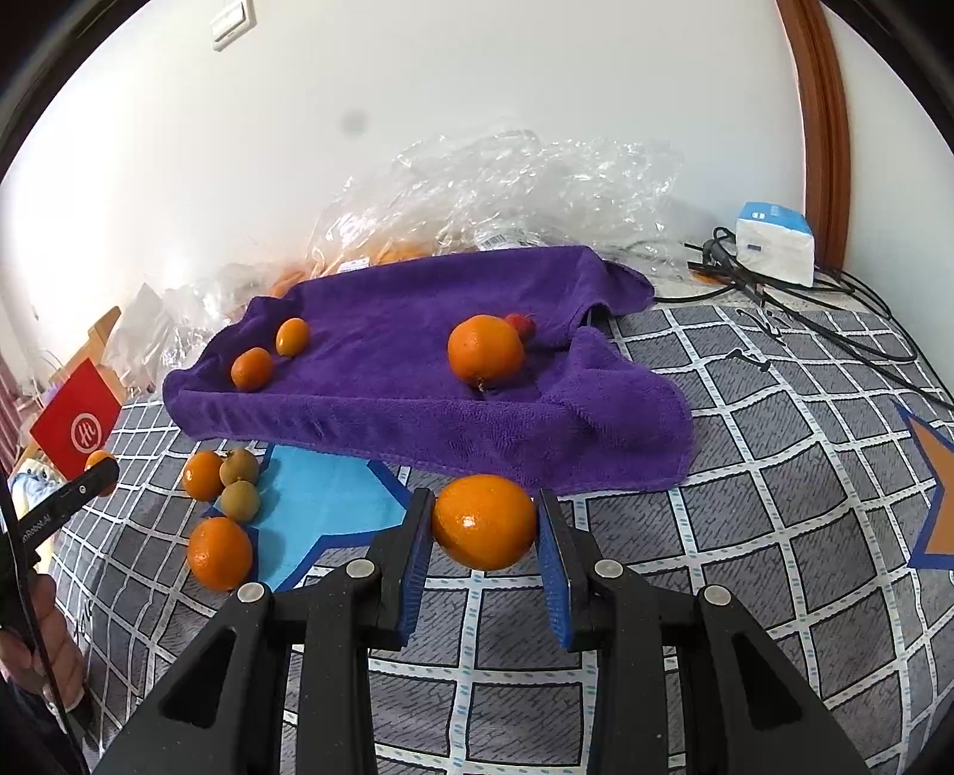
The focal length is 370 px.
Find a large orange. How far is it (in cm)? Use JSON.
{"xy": [485, 520], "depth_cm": 9.7}
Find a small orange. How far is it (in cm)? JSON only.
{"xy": [220, 547], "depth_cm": 13.4}
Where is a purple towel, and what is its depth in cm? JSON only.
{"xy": [584, 418], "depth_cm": 14.2}
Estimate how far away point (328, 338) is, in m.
0.31
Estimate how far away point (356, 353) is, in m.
0.28
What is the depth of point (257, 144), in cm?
37.0
